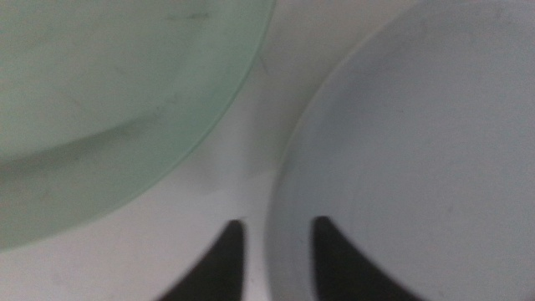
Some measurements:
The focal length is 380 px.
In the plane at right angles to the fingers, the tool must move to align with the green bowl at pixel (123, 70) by 5.2 centimetres to the left and 5.1 centimetres up.
